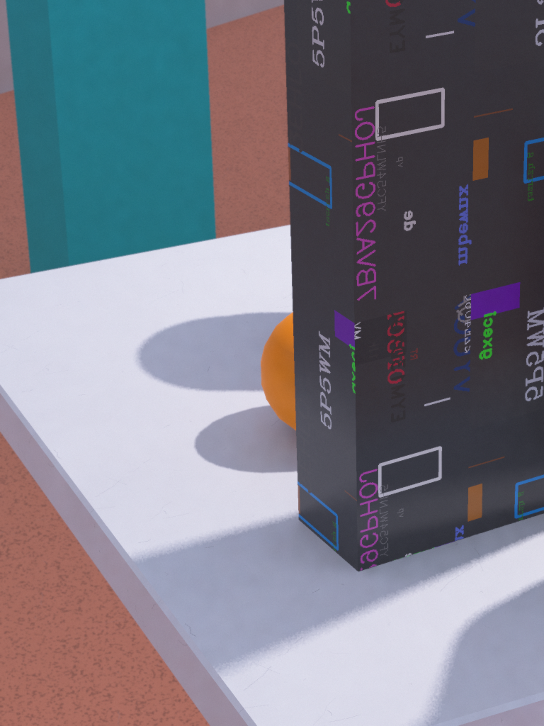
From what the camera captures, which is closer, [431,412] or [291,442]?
[431,412]

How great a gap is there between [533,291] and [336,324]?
8.8 cm

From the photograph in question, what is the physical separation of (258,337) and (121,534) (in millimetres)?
219

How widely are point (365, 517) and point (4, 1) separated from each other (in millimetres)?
4060

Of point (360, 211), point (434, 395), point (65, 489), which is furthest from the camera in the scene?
point (65, 489)

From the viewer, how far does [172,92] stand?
3.129 m

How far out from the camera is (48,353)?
1.009 m

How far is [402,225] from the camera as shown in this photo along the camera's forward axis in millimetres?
740

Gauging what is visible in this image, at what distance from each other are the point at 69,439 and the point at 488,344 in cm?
23.5

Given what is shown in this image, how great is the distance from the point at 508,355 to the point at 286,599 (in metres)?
0.139

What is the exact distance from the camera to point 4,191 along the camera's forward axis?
405.9 cm

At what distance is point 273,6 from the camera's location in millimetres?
5441

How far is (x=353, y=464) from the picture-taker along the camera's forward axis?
0.774 m

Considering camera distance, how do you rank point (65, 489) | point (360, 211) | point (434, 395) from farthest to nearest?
point (65, 489) → point (434, 395) → point (360, 211)

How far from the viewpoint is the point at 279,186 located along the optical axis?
403.3cm

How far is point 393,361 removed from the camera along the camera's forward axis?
762mm

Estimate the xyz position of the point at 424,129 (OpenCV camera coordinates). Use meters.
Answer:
(0.059, -0.091, 0.728)

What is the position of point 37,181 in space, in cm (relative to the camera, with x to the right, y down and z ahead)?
(-40.5, -31.5, 324.7)

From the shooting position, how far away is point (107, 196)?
124.08 inches

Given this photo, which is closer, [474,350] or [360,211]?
[360,211]

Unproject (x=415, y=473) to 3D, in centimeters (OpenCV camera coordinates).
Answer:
(6.0, 4.6, 78.9)

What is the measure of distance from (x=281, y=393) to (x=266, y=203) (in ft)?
10.104
